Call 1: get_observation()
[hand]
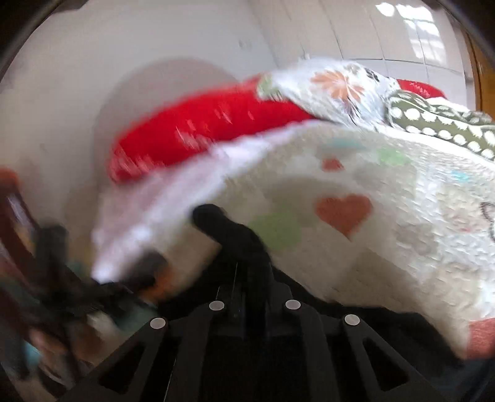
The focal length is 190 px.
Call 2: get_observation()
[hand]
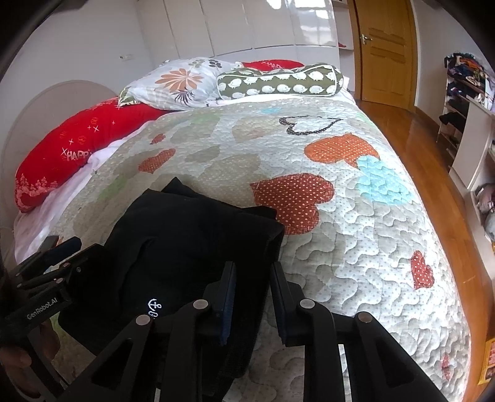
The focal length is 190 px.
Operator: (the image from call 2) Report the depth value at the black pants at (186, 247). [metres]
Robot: 0.133 metres
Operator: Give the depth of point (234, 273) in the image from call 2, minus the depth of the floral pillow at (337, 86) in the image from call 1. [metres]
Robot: -0.330 metres
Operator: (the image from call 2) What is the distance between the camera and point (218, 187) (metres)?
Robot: 0.246 metres
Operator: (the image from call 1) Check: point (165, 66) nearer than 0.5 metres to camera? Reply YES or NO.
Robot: NO
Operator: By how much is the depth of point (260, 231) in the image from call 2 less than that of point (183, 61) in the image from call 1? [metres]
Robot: 0.985 metres
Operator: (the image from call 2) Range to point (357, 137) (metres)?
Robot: 0.255 metres
